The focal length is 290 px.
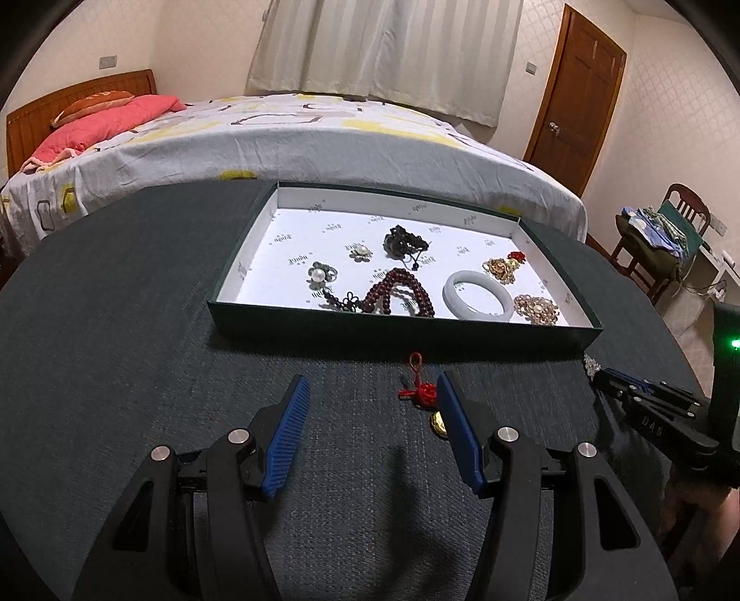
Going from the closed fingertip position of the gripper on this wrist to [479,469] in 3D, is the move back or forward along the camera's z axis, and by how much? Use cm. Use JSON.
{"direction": "back", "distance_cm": 6.4}

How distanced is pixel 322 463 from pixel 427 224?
0.30 meters

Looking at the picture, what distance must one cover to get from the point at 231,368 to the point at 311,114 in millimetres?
769

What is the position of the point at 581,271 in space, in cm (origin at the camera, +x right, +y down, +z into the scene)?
(34.6, -6.3, 37.8)

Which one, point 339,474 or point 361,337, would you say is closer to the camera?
point 339,474

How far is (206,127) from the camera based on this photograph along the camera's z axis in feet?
1.57

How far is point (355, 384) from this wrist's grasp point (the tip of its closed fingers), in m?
0.05

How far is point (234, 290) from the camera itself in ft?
0.65

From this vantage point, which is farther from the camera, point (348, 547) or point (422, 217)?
point (422, 217)

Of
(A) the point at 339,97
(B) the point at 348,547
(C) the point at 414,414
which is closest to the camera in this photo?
(B) the point at 348,547

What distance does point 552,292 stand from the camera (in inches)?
11.16

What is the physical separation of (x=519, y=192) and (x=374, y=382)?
0.57 metres

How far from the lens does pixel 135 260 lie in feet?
0.74

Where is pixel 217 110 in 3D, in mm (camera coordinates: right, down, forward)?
(-615, -783, 780)

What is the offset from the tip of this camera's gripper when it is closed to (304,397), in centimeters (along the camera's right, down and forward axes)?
(-2.9, 0.2, -1.9)

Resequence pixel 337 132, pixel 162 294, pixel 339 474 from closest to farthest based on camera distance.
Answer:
pixel 339 474
pixel 162 294
pixel 337 132

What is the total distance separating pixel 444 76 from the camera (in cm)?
130.2

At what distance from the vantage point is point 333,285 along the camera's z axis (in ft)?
0.77

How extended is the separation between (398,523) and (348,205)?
322 millimetres

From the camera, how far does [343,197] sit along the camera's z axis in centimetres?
32.2

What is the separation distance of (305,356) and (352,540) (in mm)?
119

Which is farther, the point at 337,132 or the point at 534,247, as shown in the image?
the point at 337,132

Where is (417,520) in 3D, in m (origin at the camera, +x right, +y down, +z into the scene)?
(0.023, 0.111, 0.117)

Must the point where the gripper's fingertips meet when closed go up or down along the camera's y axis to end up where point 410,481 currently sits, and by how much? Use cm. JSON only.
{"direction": "down", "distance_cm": 6.0}

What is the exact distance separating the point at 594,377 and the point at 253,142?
625 millimetres

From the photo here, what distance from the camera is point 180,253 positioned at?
0.24 metres

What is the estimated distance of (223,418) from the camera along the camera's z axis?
14.0 cm
